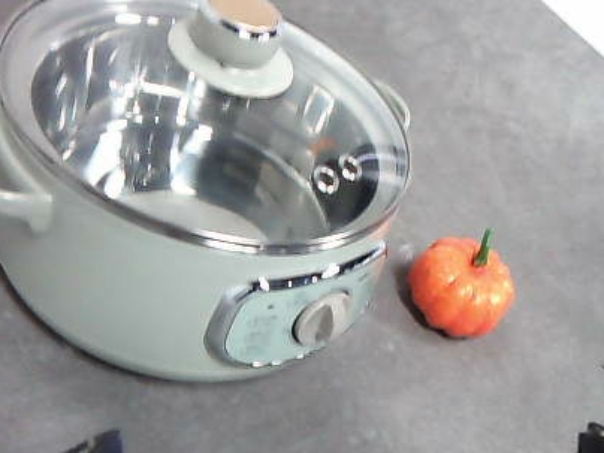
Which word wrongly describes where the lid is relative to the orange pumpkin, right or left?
right

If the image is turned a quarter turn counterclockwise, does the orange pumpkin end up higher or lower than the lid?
higher

